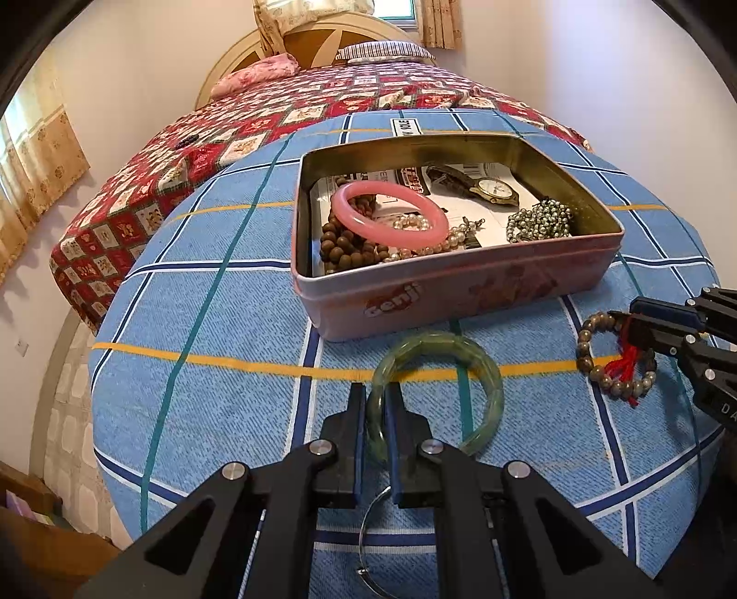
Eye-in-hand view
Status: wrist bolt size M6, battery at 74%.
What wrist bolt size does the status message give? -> M6
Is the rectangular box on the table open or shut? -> The box is open, with no lid on it.
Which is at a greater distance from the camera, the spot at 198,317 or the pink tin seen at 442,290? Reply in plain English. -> Comparing the pink tin seen at 442,290 and the spot at 198,317, the more distant object is the spot at 198,317.
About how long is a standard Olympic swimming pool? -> 50 metres
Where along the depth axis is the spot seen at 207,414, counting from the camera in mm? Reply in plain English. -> The distance between the lens and the spot seen at 207,414 is 117mm.
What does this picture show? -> A gripper is at a green bangle on a blue checked cloth, in front of an open pink tin of jewellery, with a bed behind and another gripper by a beaded bracelet on the right.
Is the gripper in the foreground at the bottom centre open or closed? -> nearly closed
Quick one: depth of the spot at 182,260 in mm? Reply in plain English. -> The camera's distance to the spot at 182,260 comes out to 190mm.
